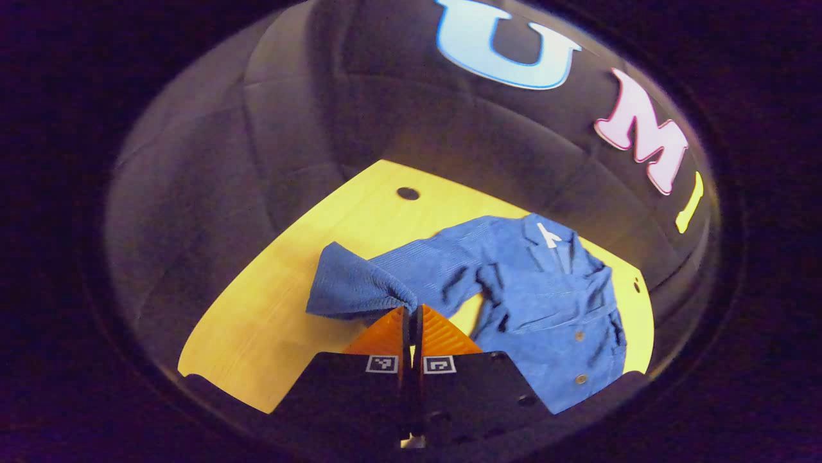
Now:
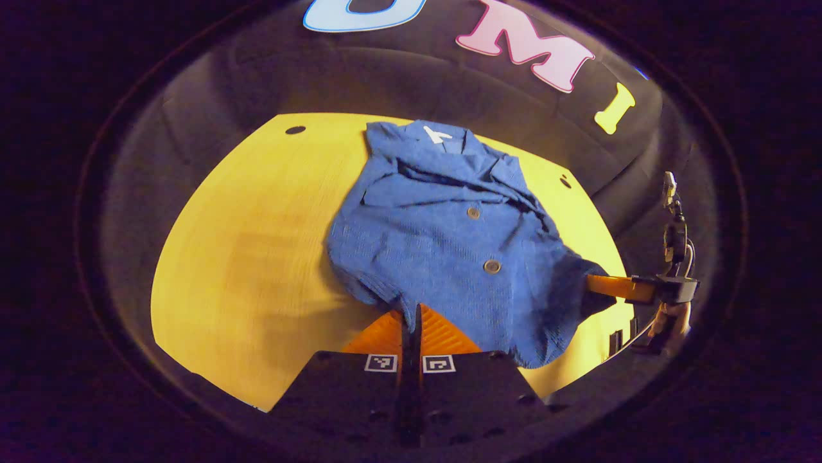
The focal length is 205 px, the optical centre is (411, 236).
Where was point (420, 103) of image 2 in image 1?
[539, 192]
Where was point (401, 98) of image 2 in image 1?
[521, 181]
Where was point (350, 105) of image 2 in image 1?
[466, 175]
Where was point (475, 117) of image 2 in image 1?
[583, 217]
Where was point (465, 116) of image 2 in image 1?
[574, 214]
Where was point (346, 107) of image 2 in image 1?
[457, 176]
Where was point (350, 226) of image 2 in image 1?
hidden
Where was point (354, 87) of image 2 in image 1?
[473, 155]
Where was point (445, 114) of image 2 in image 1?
[558, 209]
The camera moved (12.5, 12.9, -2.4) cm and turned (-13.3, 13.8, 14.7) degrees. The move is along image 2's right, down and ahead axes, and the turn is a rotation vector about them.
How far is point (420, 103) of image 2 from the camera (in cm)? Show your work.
In image 1: (539, 192)
Lens distortion: too large to triangulate
Depth ≈ 44.5 cm
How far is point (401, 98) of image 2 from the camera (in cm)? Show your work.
In image 1: (521, 181)
Lens distortion: too large to triangulate
Depth ≈ 42.6 cm
